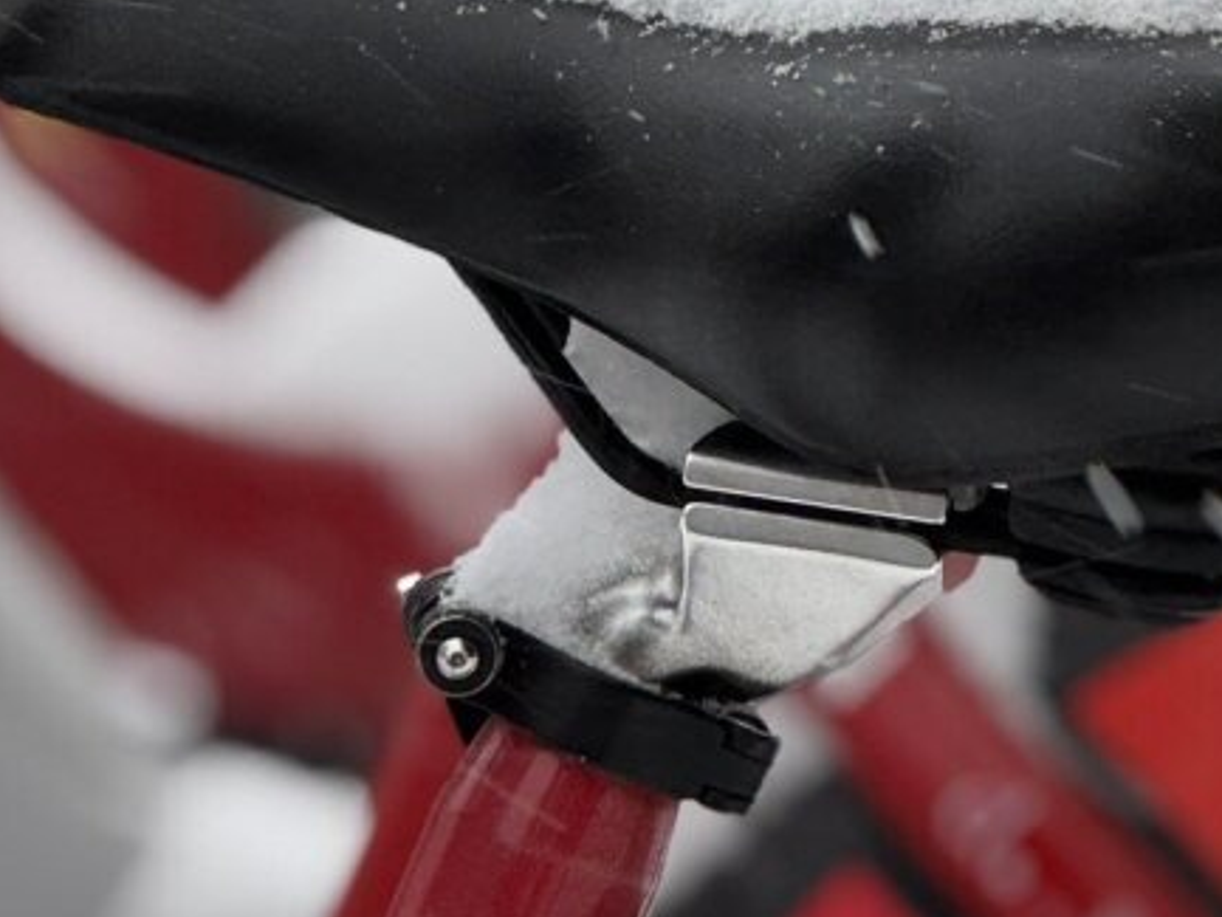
Tell me the distance between the point at 148,15 and the bicycle saddle at pixel 853,15. Use a full sentence. Answer: As the crow flies, the point at 148,15 to the bicycle saddle at pixel 853,15 is 4.3 in.
how far is the seatpost clamp at pixel 582,706 from the point at 644,720 in real life
Use a full sentence. Answer: In the real scene, the point at 644,720 and the seatpost clamp at pixel 582,706 are separated by 0.4 in, point to point.
What distance is the bicycle saddle at pixel 853,15 from the camera at? Use a full sentence. Answer: Relative to the camera, the bicycle saddle at pixel 853,15 sits at a depth of 35.4 in.
What's the range from the camera to the black bicycle seat at pixel 839,193? Use a full sentence. Answer: The distance between the lens and the black bicycle seat at pixel 839,193 is 34.7 in.
How far is the seatpost clamp from where the picture was taken? Use a full sentence. Answer: The seatpost clamp appears at a camera distance of 38.7 in.
What depth does the camera see the silver metal bracket at? Use a full sentence. Answer: The silver metal bracket has a depth from the camera of 37.5 in.
How far into the scene is the point at 644,720, counting from the camera? Use a full sentence. Answer: The camera sees the point at 644,720 at a depth of 38.6 in.
Please tell me the depth of the point at 148,15 as seen from the camera. Use a full sentence. Answer: The camera sees the point at 148,15 at a depth of 36.4 in.
